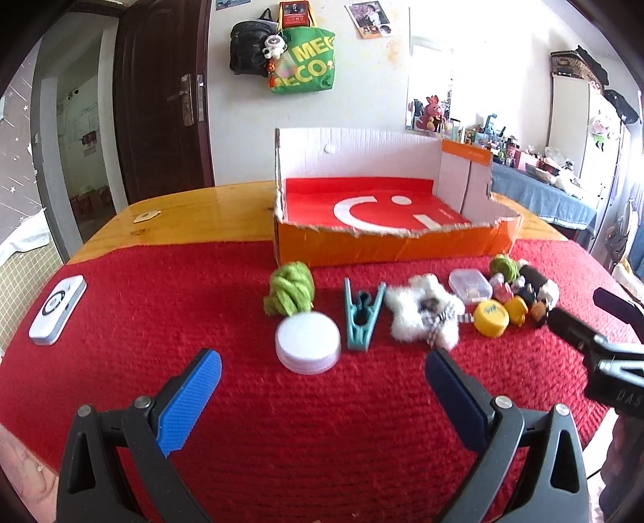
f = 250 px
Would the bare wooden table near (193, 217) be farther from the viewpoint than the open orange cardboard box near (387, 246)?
Yes.
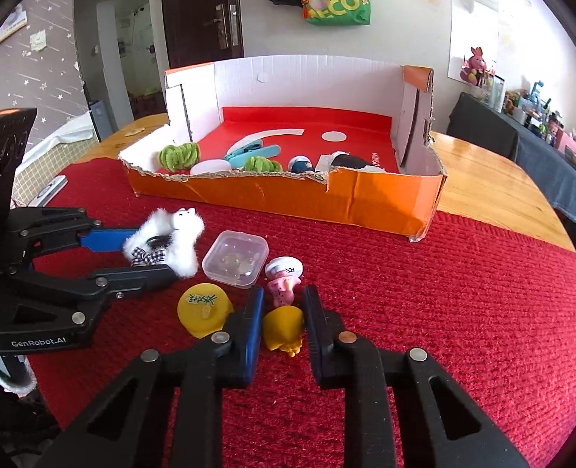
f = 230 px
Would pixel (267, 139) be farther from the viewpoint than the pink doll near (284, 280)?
Yes.
